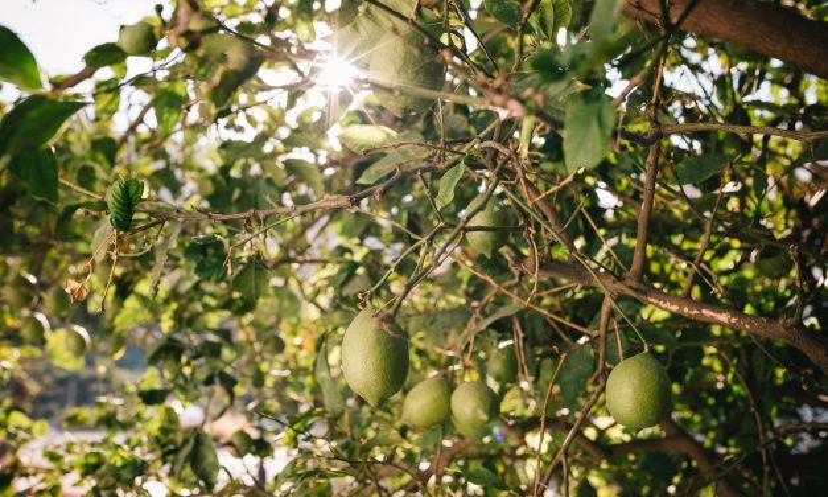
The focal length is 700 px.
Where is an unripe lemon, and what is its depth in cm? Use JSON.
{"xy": [374, 357], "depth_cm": 57.6}
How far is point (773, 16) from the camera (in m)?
0.655
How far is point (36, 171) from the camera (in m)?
0.482
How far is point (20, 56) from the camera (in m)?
0.422
